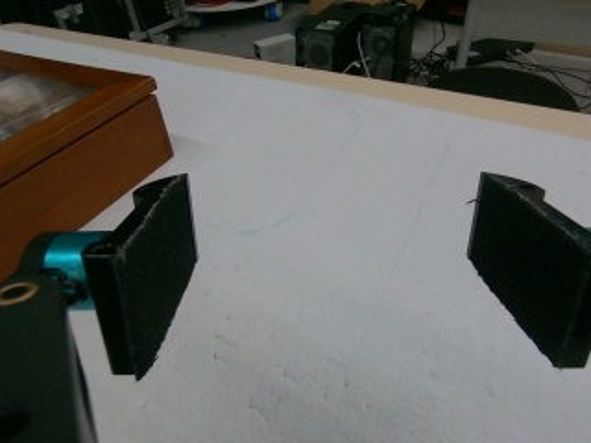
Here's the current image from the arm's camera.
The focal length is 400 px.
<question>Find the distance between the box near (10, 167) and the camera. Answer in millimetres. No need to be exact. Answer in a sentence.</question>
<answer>The distance from the camera to the box near (10, 167) comes out to 206 millimeters.</answer>
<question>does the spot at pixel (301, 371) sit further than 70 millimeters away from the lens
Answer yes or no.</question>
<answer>Yes</answer>
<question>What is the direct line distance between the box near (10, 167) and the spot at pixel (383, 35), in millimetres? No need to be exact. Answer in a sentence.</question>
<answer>The 3D distance between the box near (10, 167) and the spot at pixel (383, 35) comes to 1583 millimeters.</answer>
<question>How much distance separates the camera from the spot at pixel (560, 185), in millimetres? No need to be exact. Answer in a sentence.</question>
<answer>The camera is separated from the spot at pixel (560, 185) by 263 millimeters.</answer>
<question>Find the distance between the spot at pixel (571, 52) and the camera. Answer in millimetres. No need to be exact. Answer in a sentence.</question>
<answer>The estimated depth of the spot at pixel (571, 52) from the camera is 1998 millimeters.</answer>
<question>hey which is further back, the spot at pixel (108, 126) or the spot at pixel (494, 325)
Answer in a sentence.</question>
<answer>As for the spot at pixel (108, 126) and the spot at pixel (494, 325), the farther away is the spot at pixel (108, 126).</answer>
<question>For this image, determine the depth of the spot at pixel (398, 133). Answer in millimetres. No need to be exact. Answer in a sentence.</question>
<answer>In camera coordinates, the spot at pixel (398, 133) has a depth of 320 millimeters.</answer>
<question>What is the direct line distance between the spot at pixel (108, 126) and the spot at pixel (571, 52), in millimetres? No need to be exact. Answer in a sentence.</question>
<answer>The direct distance between the spot at pixel (108, 126) and the spot at pixel (571, 52) works out to 2447 millimeters.</answer>
